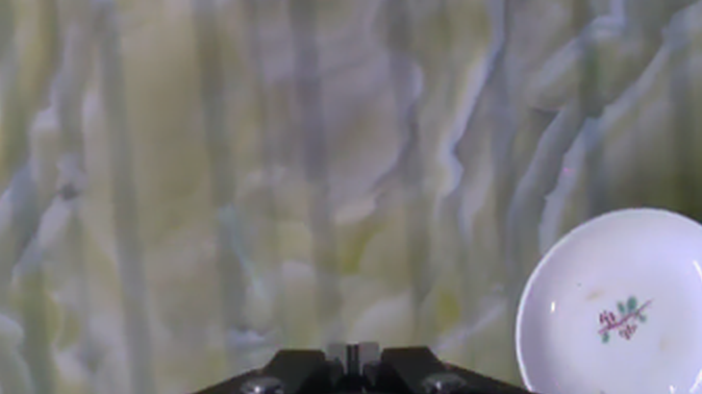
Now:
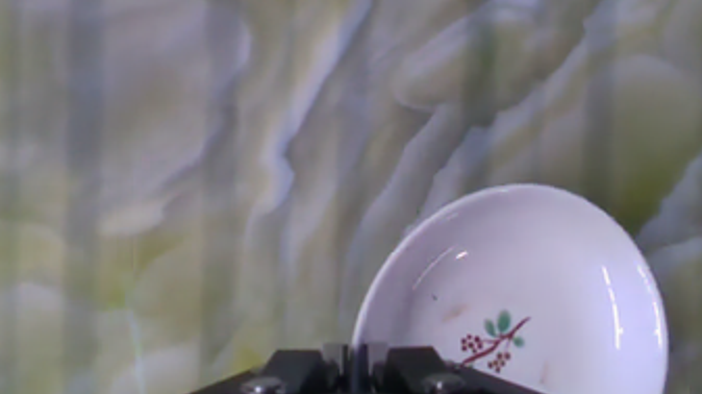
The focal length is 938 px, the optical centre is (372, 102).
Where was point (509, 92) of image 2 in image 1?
[611, 90]
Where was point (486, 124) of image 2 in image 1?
[597, 115]
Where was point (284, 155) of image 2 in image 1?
[454, 153]
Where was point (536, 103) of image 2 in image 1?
[632, 95]
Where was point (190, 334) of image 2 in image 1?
[403, 287]
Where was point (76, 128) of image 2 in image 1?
[310, 152]
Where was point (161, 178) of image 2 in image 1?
[371, 180]
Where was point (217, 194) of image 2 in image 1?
[411, 188]
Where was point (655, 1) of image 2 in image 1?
out of view
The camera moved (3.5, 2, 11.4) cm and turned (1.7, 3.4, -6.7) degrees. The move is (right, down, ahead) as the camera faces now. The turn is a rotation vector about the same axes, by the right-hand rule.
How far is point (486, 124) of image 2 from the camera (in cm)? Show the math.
Match in image 1: (597, 115)
Lens distortion: small
Without the rotation = (597, 115) rotated by (-1.7, -3.4, 6.7) degrees = (535, 165)
Disparity in x = 535 − 486 = 49 px
Pixels from centre = 535 − 372 = 163 px
Depth = (focal length × move right − pixels from centre × move ahead) ÷ disparity = (938 × 3.5 − 163 × 11.4) ÷ 49 = (3283 − 1858.2) ÷ 49 = 1424.8 ÷ 49 = 29.1 cm
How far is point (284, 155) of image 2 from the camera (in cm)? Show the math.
Match in image 1: (454, 153)
Lens distortion: small
Without the rotation = (454, 153) rotated by (-1.7, -3.4, 6.7) degrees = (390, 187)
Disparity in x = 390 − 284 = 106 px
Pixels from centre = 390 − 372 = 18 px
Depth = (focal length × move right − pixels from centre × move ahead) ÷ disparity = (938 × 3.5 − 18 × 11.4) ÷ 106 = (3283 − 205.2) ÷ 106 = 3077.8 ÷ 106 = 29.0 cm
